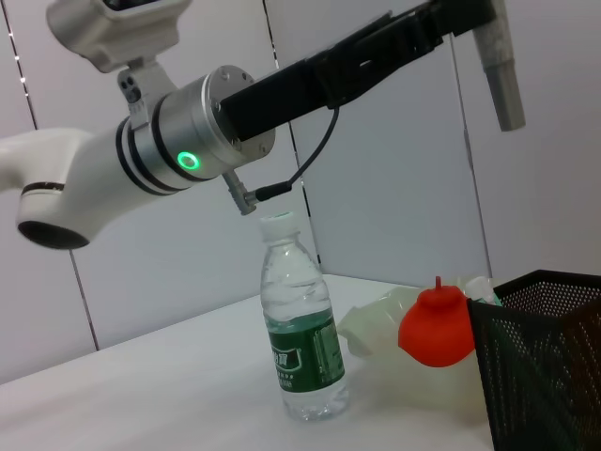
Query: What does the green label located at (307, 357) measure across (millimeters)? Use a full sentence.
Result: The green label located at (307, 357) is approximately 57 mm in width.
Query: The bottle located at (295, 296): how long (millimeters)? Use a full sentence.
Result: In real life, the bottle located at (295, 296) is about 180 mm long.
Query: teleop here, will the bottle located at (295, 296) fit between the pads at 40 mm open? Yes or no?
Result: No.
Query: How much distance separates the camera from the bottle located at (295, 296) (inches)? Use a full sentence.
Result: The estimated depth of the bottle located at (295, 296) from the camera is 19.0 in.
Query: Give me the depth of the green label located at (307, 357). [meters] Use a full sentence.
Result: Along the camera's viewing axis, the green label located at (307, 357) is 0.484 m out.
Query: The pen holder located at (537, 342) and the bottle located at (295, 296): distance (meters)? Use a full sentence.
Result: The real-world distance between the pen holder located at (537, 342) and the bottle located at (295, 296) is approximately 0.205 m.
